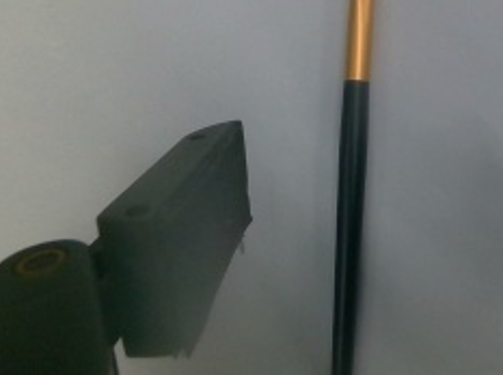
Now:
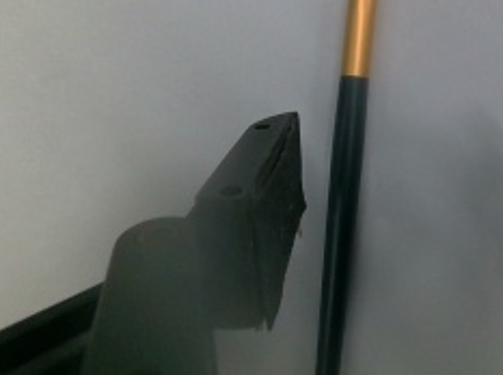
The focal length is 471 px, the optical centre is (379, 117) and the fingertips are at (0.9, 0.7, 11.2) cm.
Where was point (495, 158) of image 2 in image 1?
out of view
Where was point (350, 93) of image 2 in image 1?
[353, 96]
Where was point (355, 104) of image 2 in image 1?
[358, 107]
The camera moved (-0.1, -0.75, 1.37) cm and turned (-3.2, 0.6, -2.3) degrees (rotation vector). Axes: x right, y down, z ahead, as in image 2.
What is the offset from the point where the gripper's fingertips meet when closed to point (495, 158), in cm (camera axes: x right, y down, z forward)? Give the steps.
Same point in image 1: out of view, so can't triangulate
Depth ≈ 12.6 cm
Right of the camera = (x - centre x) × depth / focal length = (495 - 379) × 12.6 / 471 = 3.1 cm
Down from the camera = (y - centre y) × depth / focal length = (158 - 117) × 12.6 / 471 = 1.1 cm
Offset = (right, down, depth) - fingertips = (3.1, 1.1, 12.6) - (0.9, 0.7, 11.2) = (2.2, 0.4, 1.4) cm
Between the fingers? maybe
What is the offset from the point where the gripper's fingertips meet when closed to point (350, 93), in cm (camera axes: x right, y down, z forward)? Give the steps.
Same point in image 1: (353, 96)
Lens distortion: small
With the camera's turn undone = (353, 96) rotated by (3.2, -0.6, 2.3) degrees = (349, 68)
Disparity in y = 68 - 93 = -25 px
Pixels from centre = 68 - 117 = -49 px
Depth = (focal length × move down - pixels from centre × move ahead) / disparity = (471 × (-0.75) - (-49) × 1.37) / (-25) = (-353.25 - (-67.13)) / (-25) = -286.12 / (-25) = 11.4 cm
Right of the camera = (x - centre x) × depth / focal length = (350 - 379) × 11.4 / 471 = -0.7 cm
Down from the camera = (y - centre y) × depth / focal length = (93 - 117) × 11.4 / 471 = -0.6 cm
Offset = (right, down, depth) - fingertips = (-0.7, -0.6, 11.4) - (0.9, 0.7, 11.2) = (-1.6, -1.3, 0.2) cm
Between the fingers? maybe
